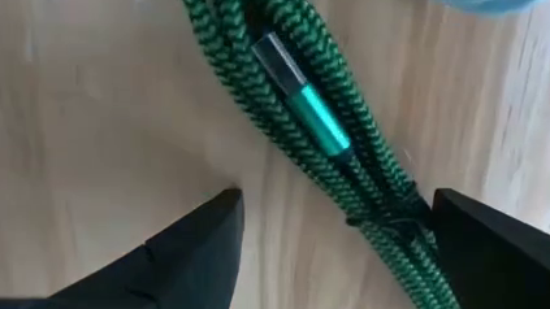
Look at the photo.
From the viewpoint of this photo, pixel (x=246, y=303) is 12.2cm away.
From the viewpoint of this photo, pixel (x=238, y=108) is 9.4cm away.
From the viewpoint of this photo, pixel (x=178, y=52) is 8.8cm away.
From the viewpoint of this photo, pixel (x=200, y=139) is 9.8cm away.
